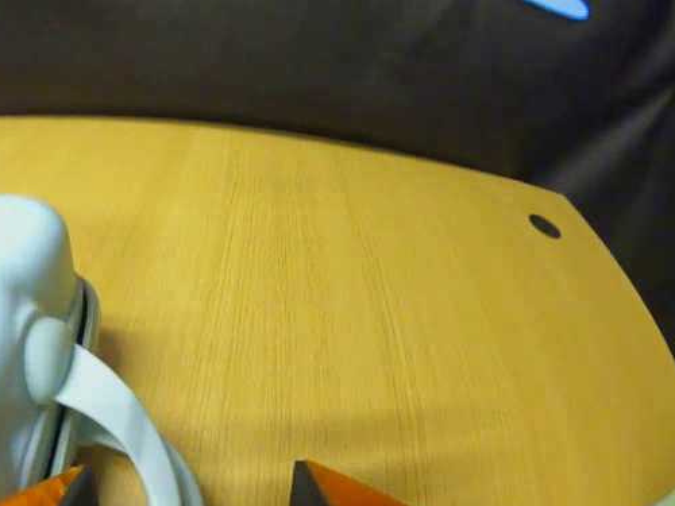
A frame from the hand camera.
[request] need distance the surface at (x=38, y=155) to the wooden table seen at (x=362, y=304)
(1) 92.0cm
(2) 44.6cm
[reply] 2
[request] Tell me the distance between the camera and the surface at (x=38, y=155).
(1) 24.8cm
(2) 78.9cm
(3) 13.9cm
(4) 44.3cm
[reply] 4
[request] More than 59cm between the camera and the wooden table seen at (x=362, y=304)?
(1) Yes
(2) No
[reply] 2
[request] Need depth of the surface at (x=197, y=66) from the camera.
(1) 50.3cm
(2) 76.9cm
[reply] 1
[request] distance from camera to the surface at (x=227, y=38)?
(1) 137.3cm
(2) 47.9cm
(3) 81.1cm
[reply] 2
